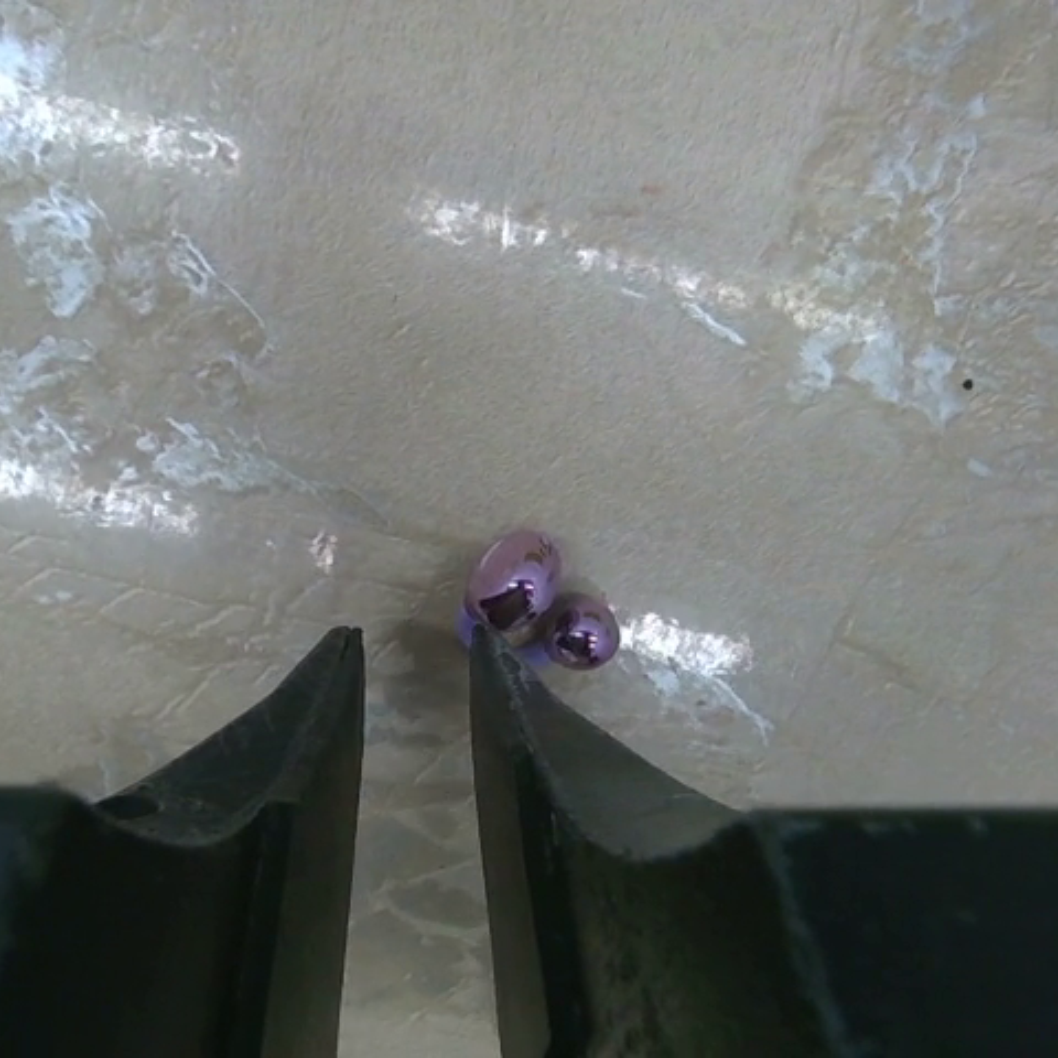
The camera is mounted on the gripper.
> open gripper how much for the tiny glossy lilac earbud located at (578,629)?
Somewhere near 1.3cm.
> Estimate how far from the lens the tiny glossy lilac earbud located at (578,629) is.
It's about 15.4cm away.
